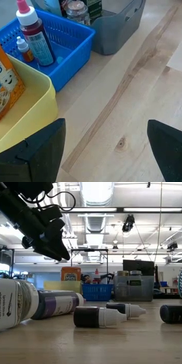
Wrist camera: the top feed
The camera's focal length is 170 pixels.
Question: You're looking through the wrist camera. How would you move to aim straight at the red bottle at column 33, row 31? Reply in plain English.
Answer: 0.096 metres to the left and 0.059 metres up in the gripper's own frame.

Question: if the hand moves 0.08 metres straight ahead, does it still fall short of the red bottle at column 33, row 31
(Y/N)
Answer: Y.

